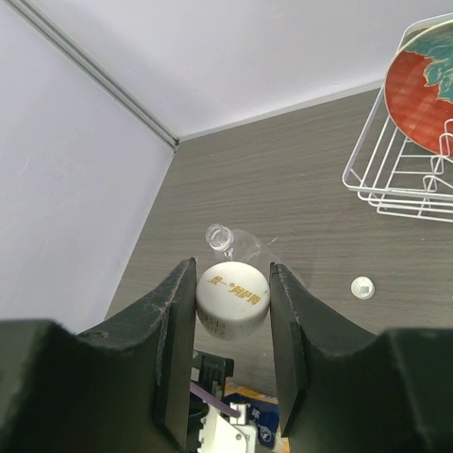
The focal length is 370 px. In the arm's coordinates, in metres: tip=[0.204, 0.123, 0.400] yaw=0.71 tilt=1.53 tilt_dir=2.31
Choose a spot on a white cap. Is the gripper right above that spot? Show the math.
White cap: at (233, 292)
Going straight down, the gripper lands at: (235, 270)
Error right in the picture ~ 0.003 m
Error up in the picture ~ -0.012 m
Picture right, in the arm's axes = (cos(yaw), sin(yaw)) = (cos(0.71), sin(0.71)) = (0.758, 0.652)
Picture up, in the arm's axes = (-sin(yaw), cos(yaw)) = (-0.652, 0.758)
Move = error right * picture right + error up * picture up = 0.003 * (0.758, 0.652) + (-0.012) * (-0.652, 0.758) = (0.010, -0.007) m
New position = tip + move = (0.204, 0.123) + (0.010, -0.007) = (0.214, 0.116) m
Distance to move = sqrt(0.010**2 + (-0.007)**2) = 0.012 m
Lined up (within 0.02 m)? 0.012 < 0.02, so yes
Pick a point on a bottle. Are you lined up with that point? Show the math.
Bottle: at (239, 245)
Going straight down, the gripper lands at: (235, 270)
Error right in the picture ~ -0.154 m
Error up in the picture ~ 0.189 m
Picture right, in the arm's axes = (cos(yaw), sin(yaw)) = (cos(0.71), sin(0.71)) = (0.758, 0.652)
Picture up, in the arm's axes = (-sin(yaw), cos(yaw)) = (-0.652, 0.758)
Move = error right * picture right + error up * picture up = -0.154 * (0.758, 0.652) + 0.189 * (-0.652, 0.758) = (-0.240, 0.043) m
New position = tip + move = (0.204, 0.123) + (-0.240, 0.043) = (-0.036, 0.166) m
Distance to move = sqrt((-0.240)**2 + 0.043**2) = 0.244 m
Lined up (within 0.02 m)? 0.244 >= 0.02, so no
